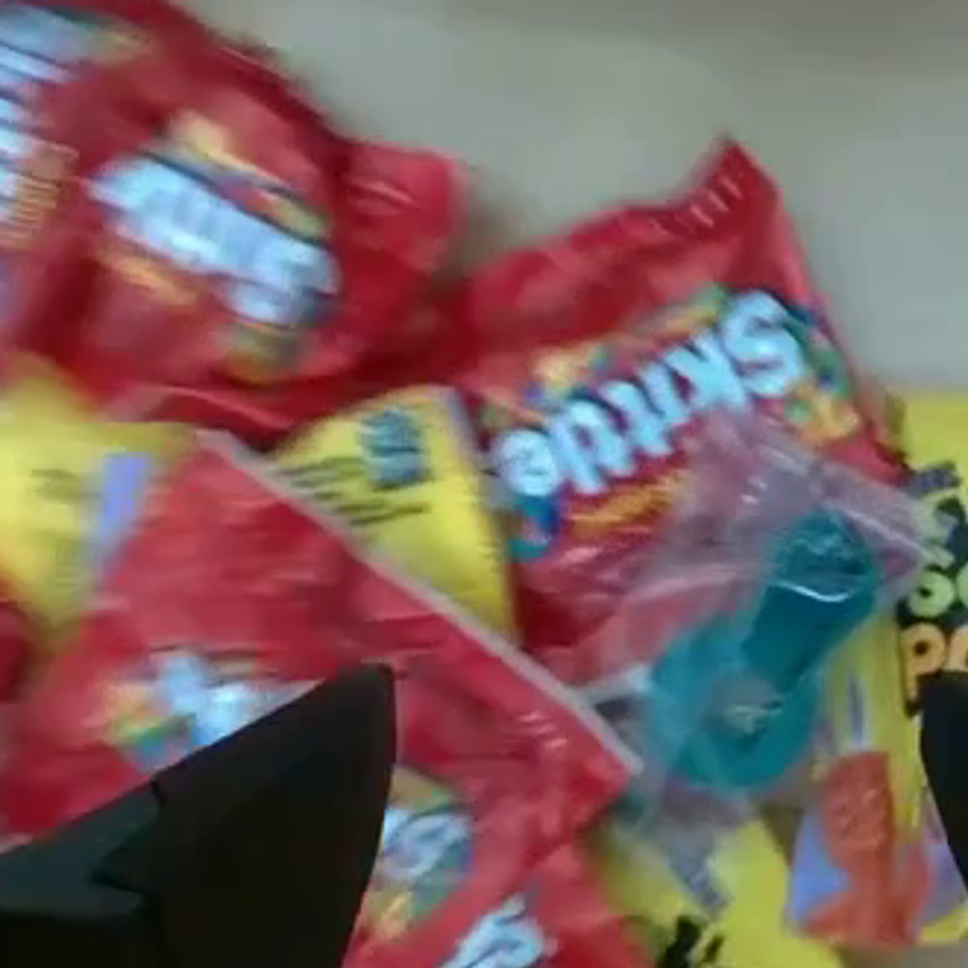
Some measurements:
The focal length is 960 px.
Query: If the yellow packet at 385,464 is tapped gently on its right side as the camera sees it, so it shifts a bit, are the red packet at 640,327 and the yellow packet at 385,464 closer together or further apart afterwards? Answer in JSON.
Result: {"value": "further apart"}
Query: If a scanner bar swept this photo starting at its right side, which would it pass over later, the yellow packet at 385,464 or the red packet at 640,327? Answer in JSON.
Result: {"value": "the yellow packet"}
